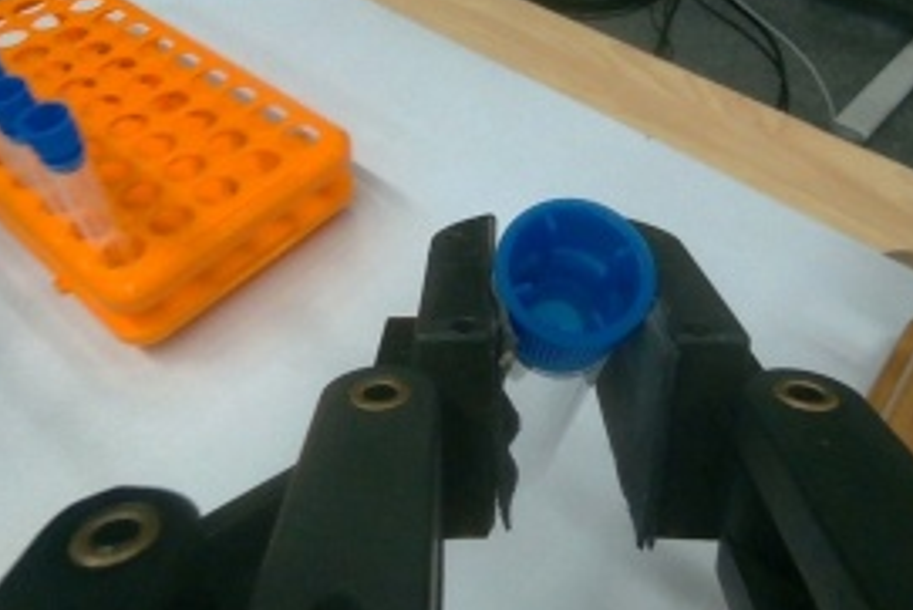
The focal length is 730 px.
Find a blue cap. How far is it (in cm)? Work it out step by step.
Location: (574, 267)
Edge pixels: (550, 204), (602, 357)
Size in the image = sqrt((602 - 550)^2 + (357 - 204)^2) = 162 px
Real size: about 1.9 cm
Depth = focal length * real size / size in the image = 730 * 1.9 / 162 = 8.6 cm
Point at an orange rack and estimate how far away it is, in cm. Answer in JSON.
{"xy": [217, 160], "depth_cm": 31.5}
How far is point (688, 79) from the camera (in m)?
0.471
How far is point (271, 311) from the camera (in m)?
0.321
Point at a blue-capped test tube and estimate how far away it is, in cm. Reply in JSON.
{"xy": [69, 187], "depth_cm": 24.5}
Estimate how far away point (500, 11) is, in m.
0.525
